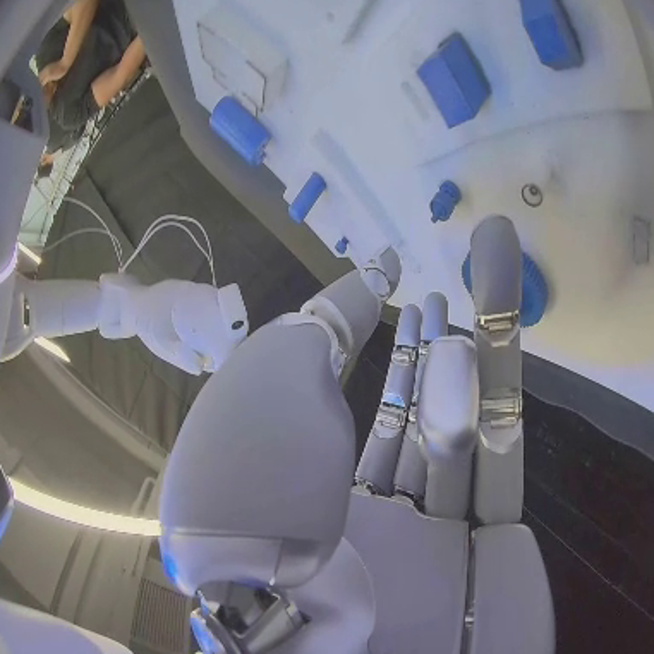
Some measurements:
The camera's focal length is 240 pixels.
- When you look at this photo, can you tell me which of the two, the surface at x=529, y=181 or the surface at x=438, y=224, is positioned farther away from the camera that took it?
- The surface at x=438, y=224.
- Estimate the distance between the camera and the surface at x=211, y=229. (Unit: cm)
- Approx. 115.5 cm.
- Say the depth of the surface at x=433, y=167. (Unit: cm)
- Approx. 11.5 cm.
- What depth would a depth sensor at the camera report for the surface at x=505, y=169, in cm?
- Approx. 8.0 cm.
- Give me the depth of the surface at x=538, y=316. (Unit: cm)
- Approx. 10.3 cm.
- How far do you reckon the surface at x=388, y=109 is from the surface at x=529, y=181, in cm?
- Approx. 7.6 cm.
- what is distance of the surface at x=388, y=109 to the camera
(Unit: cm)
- Approx. 10.5 cm.
